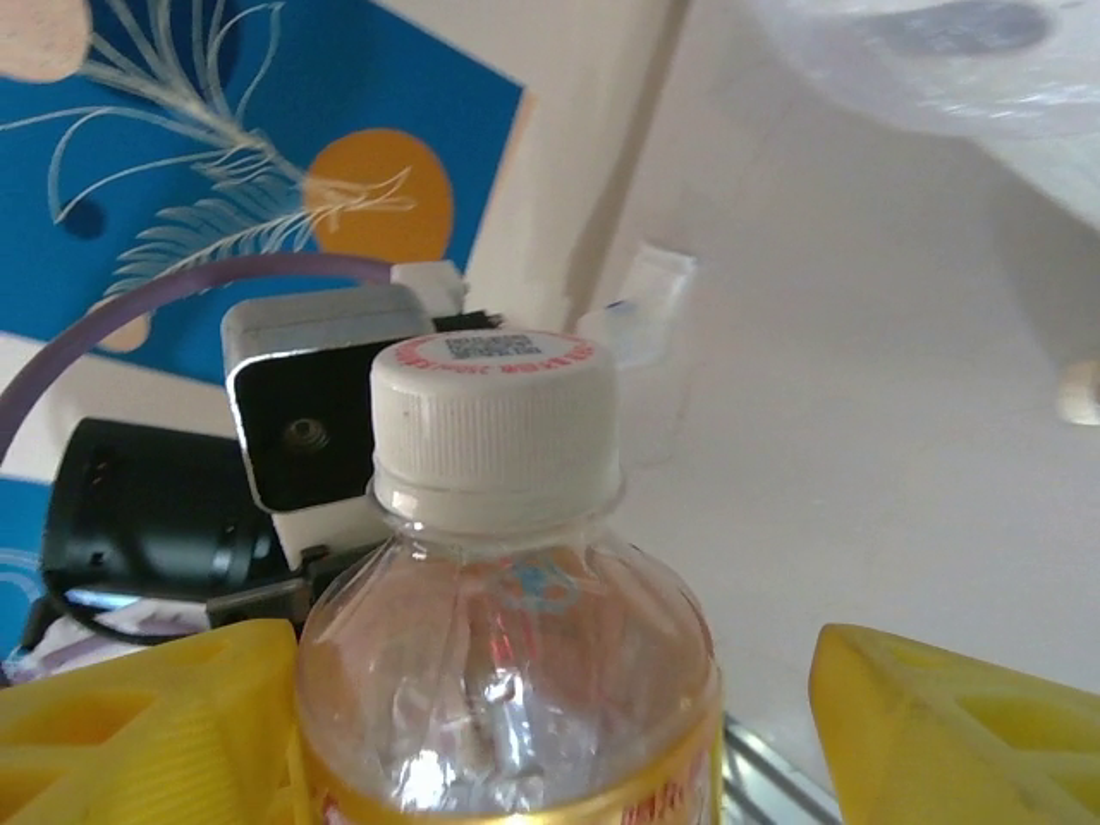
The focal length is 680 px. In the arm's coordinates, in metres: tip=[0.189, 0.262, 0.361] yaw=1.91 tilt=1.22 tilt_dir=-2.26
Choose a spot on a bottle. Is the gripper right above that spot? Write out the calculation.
Bottle: pixel (509, 662)
Spot straight below the gripper: (556, 653)
Offset right in the picture ≈ 0.013 m, after correcting for the viewing angle (in raw pixels, the point is left of the landing spot)
Offset up in the picture ≈ -0.003 m
Picture right, in the arm's axes = (cos(yaw), sin(yaw)) = (cos(1.91), sin(1.91)) = (-0.333, 0.943)
Picture up, in the arm's axes = (-sin(yaw), cos(yaw)) = (-0.943, -0.333)
Move = offset right · picture right + offset up · picture up = 0.013 · (-0.333, 0.943) + (-0.003) · (-0.943, -0.333) = (-0.002, 0.013) m
Target = tip + move = (0.189, 0.262) + (-0.002, 0.013) = (0.187, 0.275) m
Length of the move = √((-0.002)² + 0.013²) = 0.013 m
Lined up (within 0.02 m)? 0.013 < 0.02, so yes
